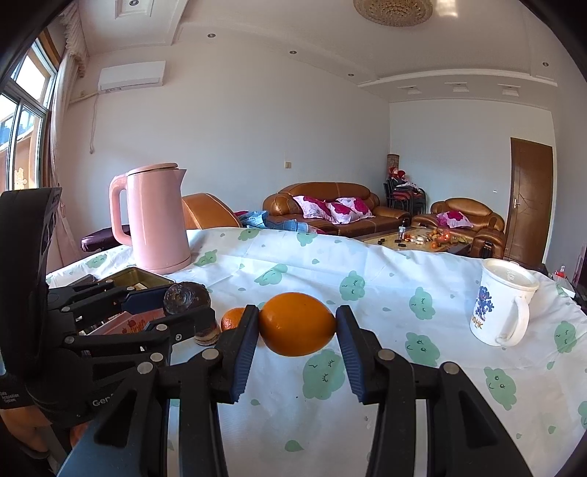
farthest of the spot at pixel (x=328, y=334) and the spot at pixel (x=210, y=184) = the spot at pixel (x=210, y=184)
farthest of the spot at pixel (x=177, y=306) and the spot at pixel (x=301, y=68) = the spot at pixel (x=301, y=68)
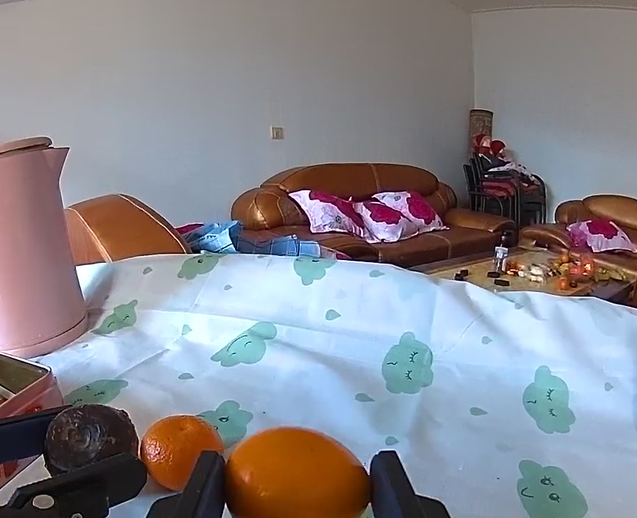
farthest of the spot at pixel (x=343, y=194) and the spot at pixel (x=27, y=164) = the spot at pixel (x=343, y=194)
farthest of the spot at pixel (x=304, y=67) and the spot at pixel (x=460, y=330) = the spot at pixel (x=304, y=67)
